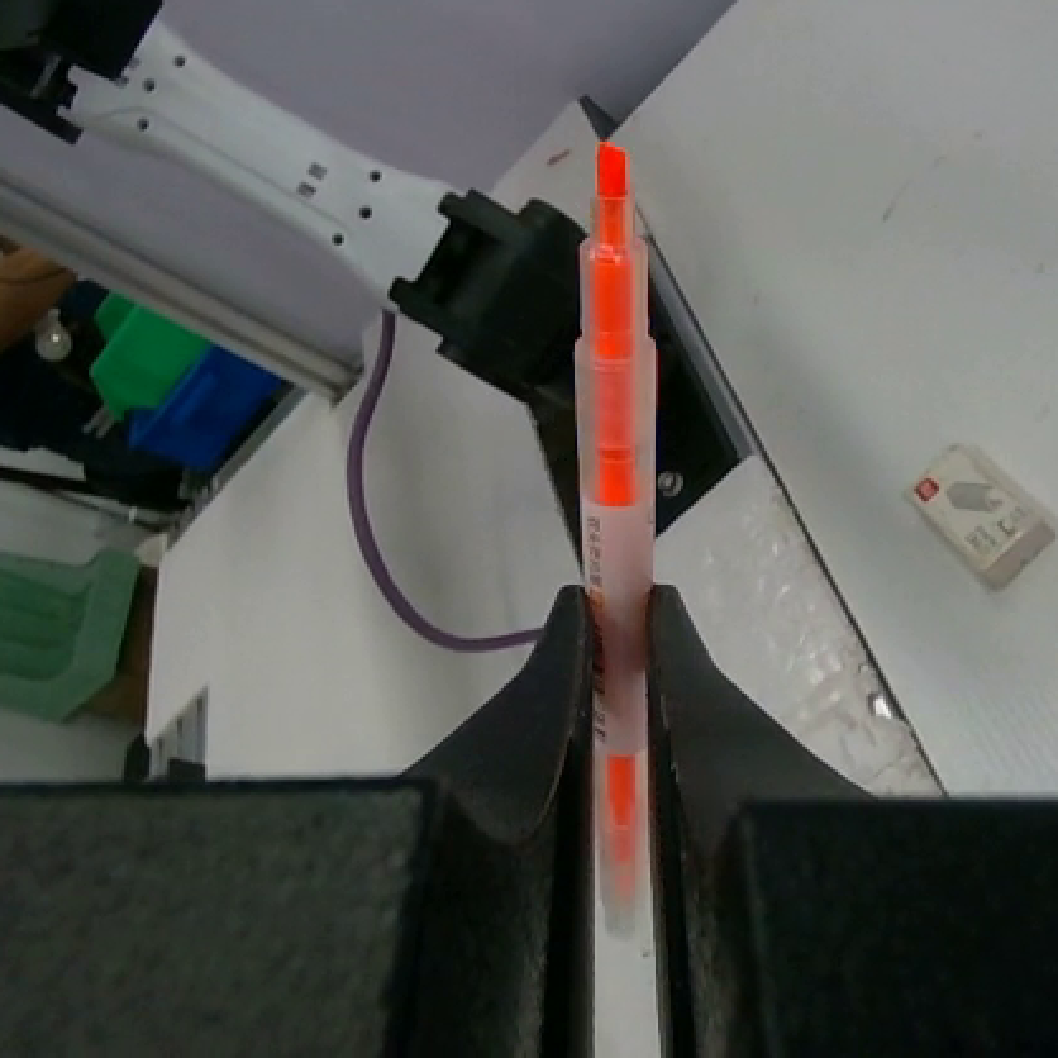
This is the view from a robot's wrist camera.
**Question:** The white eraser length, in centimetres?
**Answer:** The actual length of the white eraser is close to 5.4 centimeters.

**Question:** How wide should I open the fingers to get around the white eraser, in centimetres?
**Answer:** The real-world width of the white eraser is close to 3.3 centimeters.

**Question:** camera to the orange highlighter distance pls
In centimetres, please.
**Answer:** The depth at the orange highlighter is 11.7 centimeters.

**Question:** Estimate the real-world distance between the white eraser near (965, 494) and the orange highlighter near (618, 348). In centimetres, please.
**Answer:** Between the white eraser near (965, 494) and the orange highlighter near (618, 348), the distance is 29.9 centimeters.

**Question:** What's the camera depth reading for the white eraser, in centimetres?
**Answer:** The white eraser is at a depth of 38.5 centimeters.

